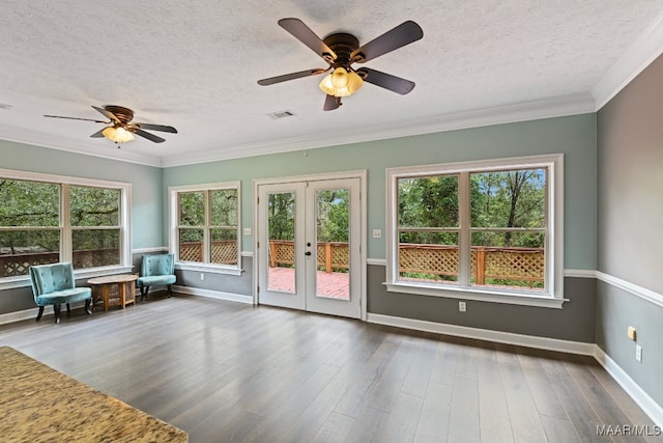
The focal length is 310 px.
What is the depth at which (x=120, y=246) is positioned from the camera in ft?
18.6

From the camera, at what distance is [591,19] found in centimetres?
201

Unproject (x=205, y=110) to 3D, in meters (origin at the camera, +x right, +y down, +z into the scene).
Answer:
(-1.49, -1.31, 3.63)

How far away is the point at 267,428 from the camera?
83.3 inches

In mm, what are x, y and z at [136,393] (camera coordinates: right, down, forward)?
(-1617, 1424, 2539)

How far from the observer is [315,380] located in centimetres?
275

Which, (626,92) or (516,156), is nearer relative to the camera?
(626,92)

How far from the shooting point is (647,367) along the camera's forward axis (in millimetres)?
2346

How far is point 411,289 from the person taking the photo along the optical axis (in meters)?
4.06

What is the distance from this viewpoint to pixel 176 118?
12.8ft

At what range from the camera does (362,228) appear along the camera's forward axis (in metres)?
4.40

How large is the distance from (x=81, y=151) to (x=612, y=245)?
7.20 meters

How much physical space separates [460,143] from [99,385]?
176 inches

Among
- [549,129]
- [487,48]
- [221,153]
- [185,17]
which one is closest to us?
[185,17]

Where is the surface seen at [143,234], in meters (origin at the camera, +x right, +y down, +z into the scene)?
(-3.66, 0.26, 5.97)

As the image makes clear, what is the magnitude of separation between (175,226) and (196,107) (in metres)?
3.41

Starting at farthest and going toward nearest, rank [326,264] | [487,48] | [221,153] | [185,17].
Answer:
[221,153], [326,264], [487,48], [185,17]

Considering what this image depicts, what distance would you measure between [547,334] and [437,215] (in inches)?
70.5

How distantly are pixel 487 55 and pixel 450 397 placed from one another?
2.76 metres

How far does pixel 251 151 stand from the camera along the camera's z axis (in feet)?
17.3

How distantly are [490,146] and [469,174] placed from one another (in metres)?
0.40

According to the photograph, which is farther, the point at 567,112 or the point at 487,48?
the point at 567,112
